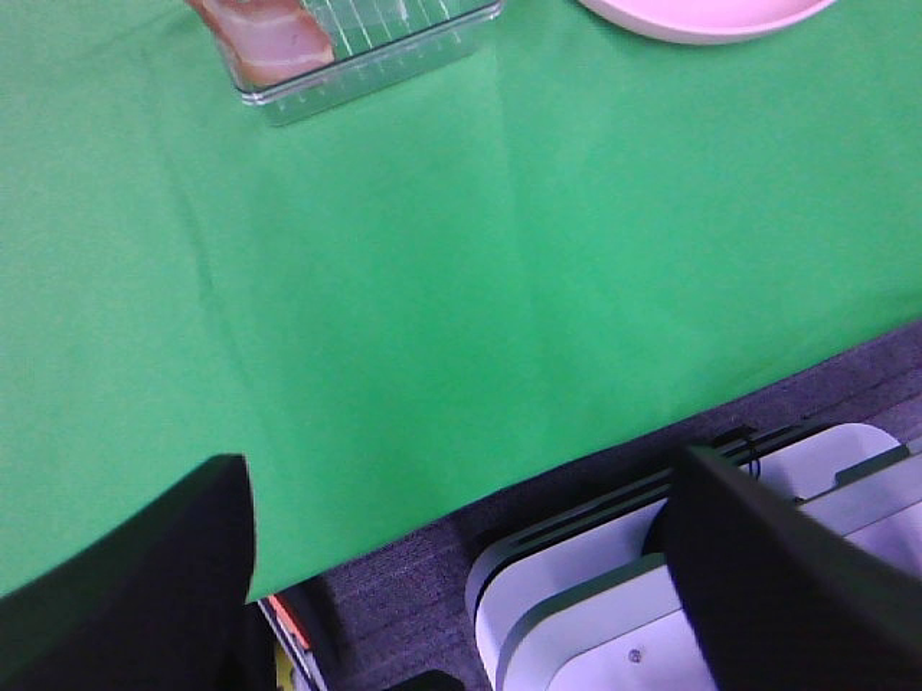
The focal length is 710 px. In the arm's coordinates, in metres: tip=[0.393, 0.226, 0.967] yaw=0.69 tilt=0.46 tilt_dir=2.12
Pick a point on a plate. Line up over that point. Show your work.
Plate: pixel (702, 22)
Where the gripper would land: (413, 418)
Error right in the image: about 0.145 m
Error up in the image: about 0.209 m
Image right, in the arm's axes = (cos(yaw), sin(yaw)) = (cos(0.69), sin(0.69)) = (0.771, 0.637)
Image up, in the arm's axes = (-sin(yaw), cos(yaw)) = (-0.637, 0.771)
Move = error right * image right + error up * image up = 0.145 * (0.771, 0.637) + 0.209 * (-0.637, 0.771) = (-0.021, 0.254) m
New position = tip + move = (0.393, 0.226) + (-0.021, 0.254) = (0.372, 0.480) m
Distance to move = sqrt((-0.021)^2 + 0.254^2) = 0.255 m
Lined up to begin with (within 0.02 m)? 0.255 >= 0.02, so no
